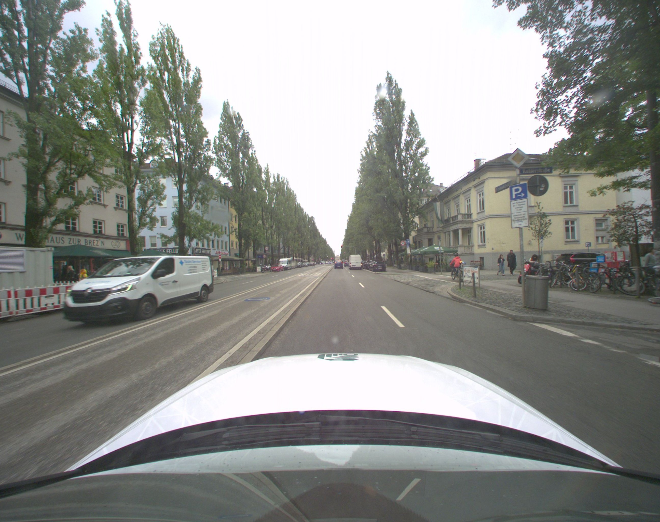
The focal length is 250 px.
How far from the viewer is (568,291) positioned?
30.8 ft

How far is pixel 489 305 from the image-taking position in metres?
7.34

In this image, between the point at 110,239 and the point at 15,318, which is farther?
the point at 110,239

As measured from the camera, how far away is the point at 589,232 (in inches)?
1011

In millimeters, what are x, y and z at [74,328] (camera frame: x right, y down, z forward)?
(-6959, 1831, 6612)

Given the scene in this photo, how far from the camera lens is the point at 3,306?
8.26m

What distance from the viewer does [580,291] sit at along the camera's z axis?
926 cm

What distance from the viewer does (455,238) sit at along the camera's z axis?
111 feet

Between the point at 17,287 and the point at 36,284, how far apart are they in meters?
0.69

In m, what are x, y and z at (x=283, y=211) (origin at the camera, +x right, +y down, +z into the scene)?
(-13.11, -12.05, 62.70)

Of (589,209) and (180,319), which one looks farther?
(589,209)

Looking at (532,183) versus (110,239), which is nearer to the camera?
(532,183)

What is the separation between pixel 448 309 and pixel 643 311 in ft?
14.6

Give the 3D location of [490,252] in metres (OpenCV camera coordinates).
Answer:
(16.49, -0.76, 26.07)

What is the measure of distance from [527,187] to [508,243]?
74.5ft

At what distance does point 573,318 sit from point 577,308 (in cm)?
165

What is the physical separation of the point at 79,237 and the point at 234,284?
14.8 meters

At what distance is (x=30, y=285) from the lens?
354 inches

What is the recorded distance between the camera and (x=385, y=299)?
31.1 feet

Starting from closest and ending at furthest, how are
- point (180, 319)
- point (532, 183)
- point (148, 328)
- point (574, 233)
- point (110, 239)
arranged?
point (148, 328)
point (180, 319)
point (532, 183)
point (110, 239)
point (574, 233)

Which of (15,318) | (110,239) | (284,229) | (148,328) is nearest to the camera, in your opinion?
(148,328)

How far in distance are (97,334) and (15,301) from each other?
5.83 m

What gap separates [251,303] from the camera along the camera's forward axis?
861 centimetres
